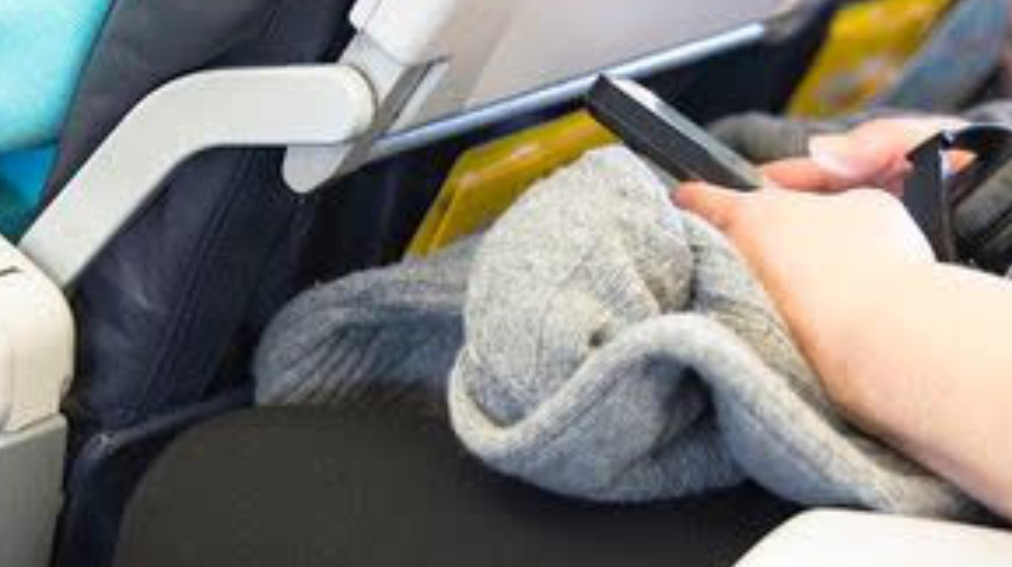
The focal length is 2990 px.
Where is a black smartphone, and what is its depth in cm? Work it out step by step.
Pixel: (667, 134)
Edges: (593, 89), (758, 187)
Apparent span = √((758 − 593)² + (187 − 89)²) = 192 px
Physical span ≈ 11.5 cm
Depth = focal length × physical span / apparent span = 2990 × 11.5 / 192 = 179.1 cm
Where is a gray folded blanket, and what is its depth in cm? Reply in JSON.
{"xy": [607, 348], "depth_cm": 150.9}
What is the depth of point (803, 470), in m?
1.510
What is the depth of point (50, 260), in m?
1.778
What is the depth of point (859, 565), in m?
1.405
